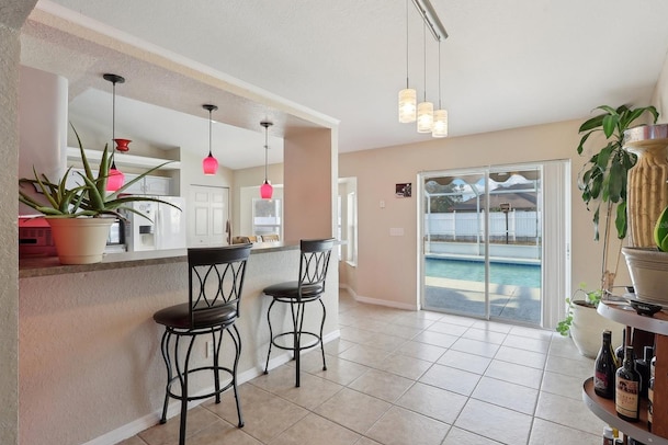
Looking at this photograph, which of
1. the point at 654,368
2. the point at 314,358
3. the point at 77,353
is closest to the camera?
the point at 654,368

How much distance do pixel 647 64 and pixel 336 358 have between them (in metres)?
3.40

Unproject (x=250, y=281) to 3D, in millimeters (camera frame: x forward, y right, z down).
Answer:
(2691, -700, 495)

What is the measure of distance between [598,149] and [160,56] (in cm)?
410

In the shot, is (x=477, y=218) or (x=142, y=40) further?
(x=477, y=218)

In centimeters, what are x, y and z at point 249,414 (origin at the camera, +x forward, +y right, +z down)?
(212, -56, 128)

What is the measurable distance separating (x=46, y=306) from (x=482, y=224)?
431 centimetres

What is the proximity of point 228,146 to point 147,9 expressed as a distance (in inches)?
160

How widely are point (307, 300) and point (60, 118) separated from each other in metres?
2.03

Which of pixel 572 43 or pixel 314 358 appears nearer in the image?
pixel 572 43

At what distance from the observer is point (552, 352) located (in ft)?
9.99

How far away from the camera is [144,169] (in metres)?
6.35

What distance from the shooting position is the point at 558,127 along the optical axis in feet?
11.5

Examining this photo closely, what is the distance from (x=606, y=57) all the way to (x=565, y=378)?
2456mm

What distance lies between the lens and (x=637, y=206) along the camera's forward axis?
106 centimetres

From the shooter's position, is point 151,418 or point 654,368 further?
point 151,418

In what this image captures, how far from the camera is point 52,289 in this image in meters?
1.67

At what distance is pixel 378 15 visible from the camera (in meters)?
1.83

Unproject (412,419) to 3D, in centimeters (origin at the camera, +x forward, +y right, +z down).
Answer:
(204, 51, 128)

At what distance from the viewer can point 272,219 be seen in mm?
7556

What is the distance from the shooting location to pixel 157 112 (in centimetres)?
473

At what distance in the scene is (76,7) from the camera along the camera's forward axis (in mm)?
1727

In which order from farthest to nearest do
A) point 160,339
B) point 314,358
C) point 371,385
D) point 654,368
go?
1. point 314,358
2. point 371,385
3. point 160,339
4. point 654,368
